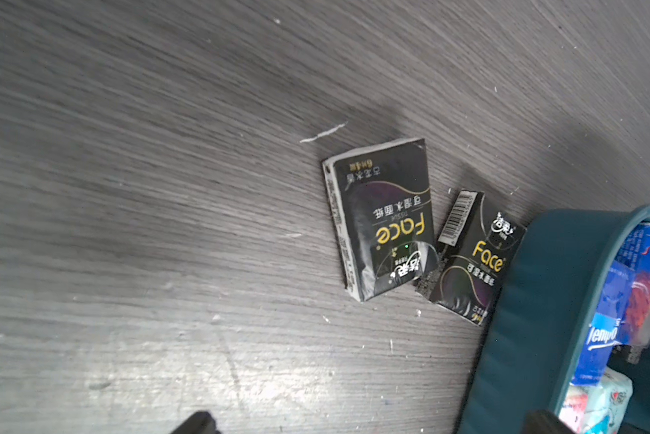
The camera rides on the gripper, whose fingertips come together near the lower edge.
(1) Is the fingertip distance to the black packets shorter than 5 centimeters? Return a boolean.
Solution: False
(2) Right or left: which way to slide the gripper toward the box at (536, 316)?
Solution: Right
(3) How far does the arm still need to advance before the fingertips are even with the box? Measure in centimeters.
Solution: Approximately 9.6 centimeters
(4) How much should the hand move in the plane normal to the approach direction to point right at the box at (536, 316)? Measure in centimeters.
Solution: 10.3 centimeters to the right, 3.9 centimeters down
